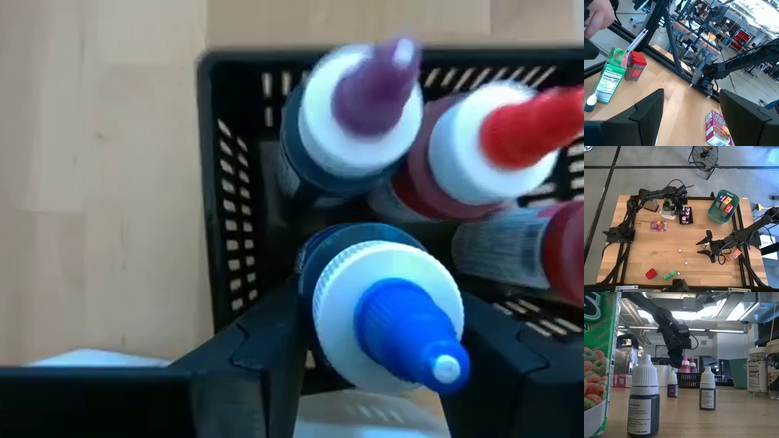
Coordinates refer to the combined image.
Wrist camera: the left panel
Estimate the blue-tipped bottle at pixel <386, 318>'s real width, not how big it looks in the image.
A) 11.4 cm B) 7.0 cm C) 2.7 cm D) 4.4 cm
C
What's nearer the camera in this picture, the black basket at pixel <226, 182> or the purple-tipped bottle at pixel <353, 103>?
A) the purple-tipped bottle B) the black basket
A
